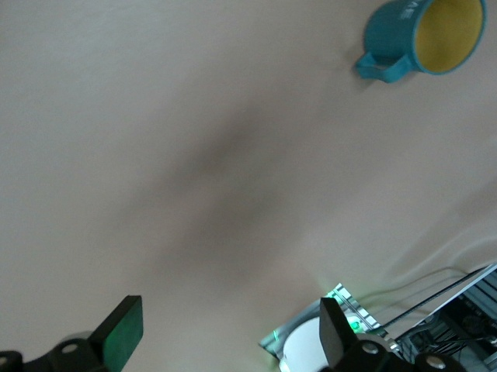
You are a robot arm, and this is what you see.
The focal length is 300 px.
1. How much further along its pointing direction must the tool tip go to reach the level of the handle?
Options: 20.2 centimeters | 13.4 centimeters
20.2 centimeters
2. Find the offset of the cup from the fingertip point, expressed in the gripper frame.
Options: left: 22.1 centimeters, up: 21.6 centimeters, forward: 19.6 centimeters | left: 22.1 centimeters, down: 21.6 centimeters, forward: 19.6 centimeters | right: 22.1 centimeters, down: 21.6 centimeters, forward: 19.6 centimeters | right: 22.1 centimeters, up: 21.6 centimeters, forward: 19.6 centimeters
right: 22.1 centimeters, up: 21.6 centimeters, forward: 19.6 centimeters
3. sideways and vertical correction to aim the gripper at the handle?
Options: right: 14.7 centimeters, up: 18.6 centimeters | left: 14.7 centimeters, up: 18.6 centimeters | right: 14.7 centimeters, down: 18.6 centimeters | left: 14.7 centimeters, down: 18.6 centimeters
right: 14.7 centimeters, up: 18.6 centimeters
